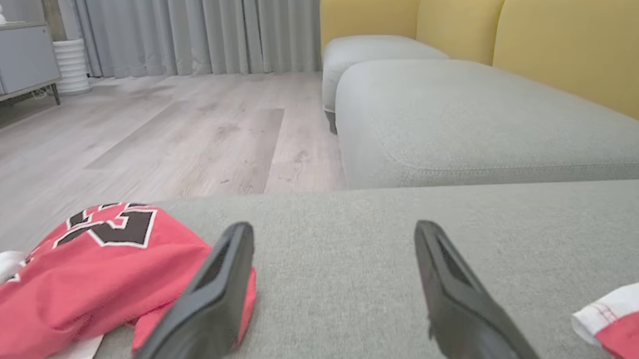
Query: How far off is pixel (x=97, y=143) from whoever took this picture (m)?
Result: around 1.91 meters
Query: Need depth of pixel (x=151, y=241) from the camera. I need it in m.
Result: around 0.30 meters
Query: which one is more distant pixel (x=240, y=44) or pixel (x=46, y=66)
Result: pixel (x=240, y=44)
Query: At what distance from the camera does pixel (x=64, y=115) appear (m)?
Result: around 2.42 meters
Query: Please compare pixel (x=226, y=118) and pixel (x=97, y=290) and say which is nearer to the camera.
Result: pixel (x=97, y=290)
